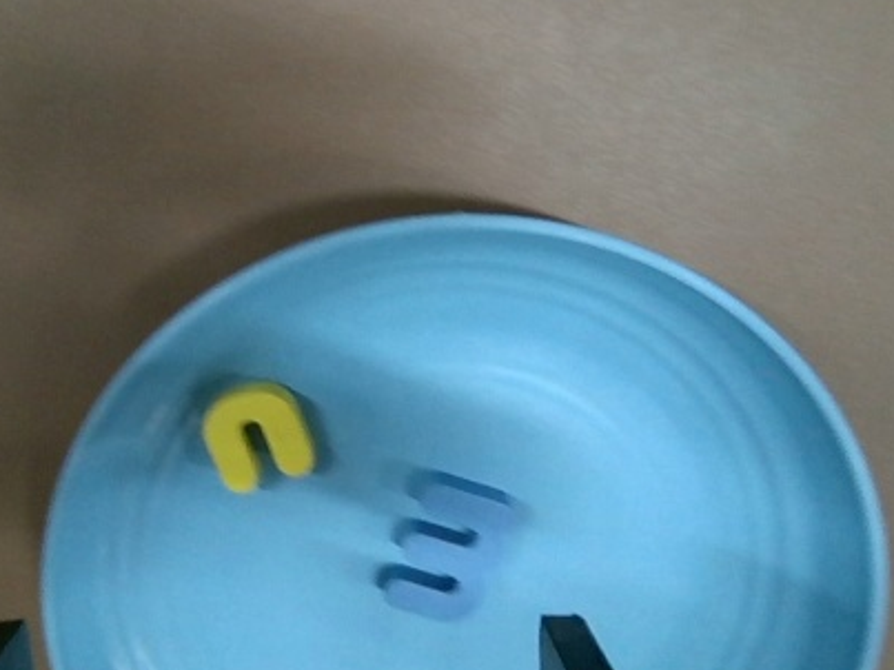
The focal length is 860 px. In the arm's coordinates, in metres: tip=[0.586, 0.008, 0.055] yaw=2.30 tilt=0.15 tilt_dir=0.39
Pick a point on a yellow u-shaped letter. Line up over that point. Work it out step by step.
Yellow u-shaped letter: at (267, 407)
Where the gripper would land: (310, 498)
Gap right in the image ≈ -0.009 m
Gap up in the image ≈ 0.027 m
Image right, in the arm's axes = (cos(yaw), sin(yaw)) = (cos(2.30), sin(2.30)) = (-0.666, 0.746)
Image up, in the arm's axes = (-sin(yaw), cos(yaw)) = (-0.746, -0.666)
Move = gap right · image right + gap up · image up = -0.009 · (-0.666, 0.746) + 0.027 · (-0.746, -0.666) = (-0.014, -0.025) m
Target = tip + move = (0.586, 0.008) + (-0.014, -0.025) = (0.572, -0.017) m
Distance to move = √((-0.014)² + (-0.025)²) = 0.029 m
Already lined up (within 0.02 m)? 0.029 ≥ 0.02, so no
